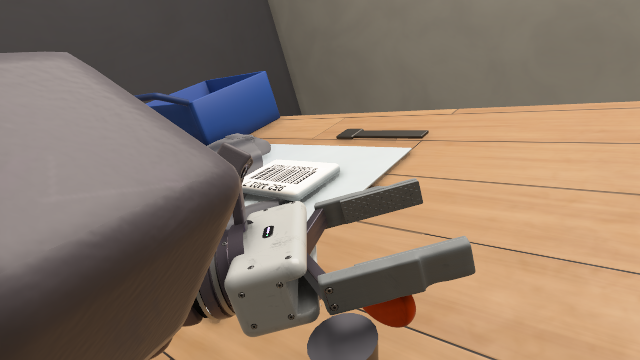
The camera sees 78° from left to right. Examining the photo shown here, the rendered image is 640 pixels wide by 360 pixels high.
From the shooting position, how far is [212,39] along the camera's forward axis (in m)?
2.74

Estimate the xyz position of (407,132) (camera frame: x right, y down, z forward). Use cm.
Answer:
(20.2, -11.0, 92.1)

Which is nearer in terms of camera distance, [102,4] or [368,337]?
[368,337]

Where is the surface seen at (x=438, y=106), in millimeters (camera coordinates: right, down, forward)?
(765, -474, 2575)

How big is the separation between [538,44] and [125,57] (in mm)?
2279

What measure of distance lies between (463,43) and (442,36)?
0.434 feet

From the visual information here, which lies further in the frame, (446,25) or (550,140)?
(446,25)

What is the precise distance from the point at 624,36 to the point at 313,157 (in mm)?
1764

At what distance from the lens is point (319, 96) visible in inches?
125.79

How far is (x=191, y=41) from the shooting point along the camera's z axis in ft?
8.63

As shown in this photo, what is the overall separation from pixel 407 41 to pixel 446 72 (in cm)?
31.5

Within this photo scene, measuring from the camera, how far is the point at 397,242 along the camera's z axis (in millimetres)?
561

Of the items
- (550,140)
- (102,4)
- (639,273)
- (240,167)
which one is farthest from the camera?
(102,4)

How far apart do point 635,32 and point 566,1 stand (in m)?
0.33

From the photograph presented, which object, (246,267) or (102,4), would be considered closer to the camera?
(246,267)

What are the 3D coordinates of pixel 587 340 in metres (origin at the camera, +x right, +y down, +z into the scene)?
(0.237, 0.142, 0.353)

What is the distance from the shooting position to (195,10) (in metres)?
2.63

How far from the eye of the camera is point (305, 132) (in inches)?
46.22

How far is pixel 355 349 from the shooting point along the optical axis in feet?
0.76

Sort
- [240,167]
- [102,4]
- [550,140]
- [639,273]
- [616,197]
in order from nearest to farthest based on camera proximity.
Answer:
1. [240,167]
2. [639,273]
3. [616,197]
4. [550,140]
5. [102,4]

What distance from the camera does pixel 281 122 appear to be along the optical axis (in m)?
1.36

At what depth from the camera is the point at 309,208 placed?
2.325 feet

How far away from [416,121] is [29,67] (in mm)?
1010
